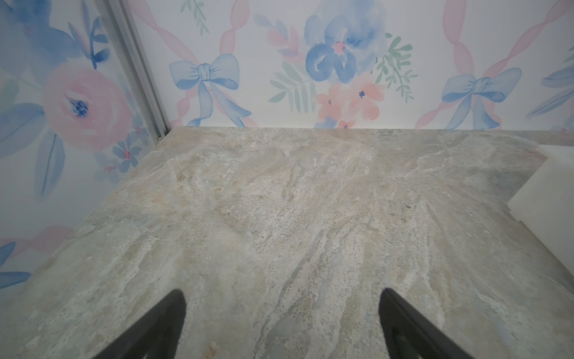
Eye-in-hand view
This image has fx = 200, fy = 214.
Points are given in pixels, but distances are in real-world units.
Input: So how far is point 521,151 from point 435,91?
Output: Around 0.190 metres.
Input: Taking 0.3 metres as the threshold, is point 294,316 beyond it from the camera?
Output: no
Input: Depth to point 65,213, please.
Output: Roughly 0.265 metres.
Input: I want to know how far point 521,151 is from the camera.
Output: It's 0.388 metres away.
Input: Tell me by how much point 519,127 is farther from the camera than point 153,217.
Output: By about 0.215 metres.
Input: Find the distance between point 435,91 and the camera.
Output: 0.419 metres from the camera.
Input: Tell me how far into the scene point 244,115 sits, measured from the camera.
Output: Roughly 0.433 metres.
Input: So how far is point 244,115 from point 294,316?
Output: 0.367 metres
